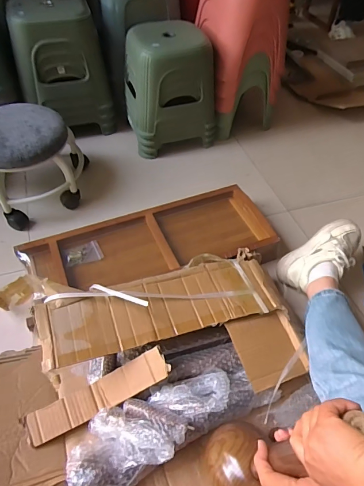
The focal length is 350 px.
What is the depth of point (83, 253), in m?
0.90
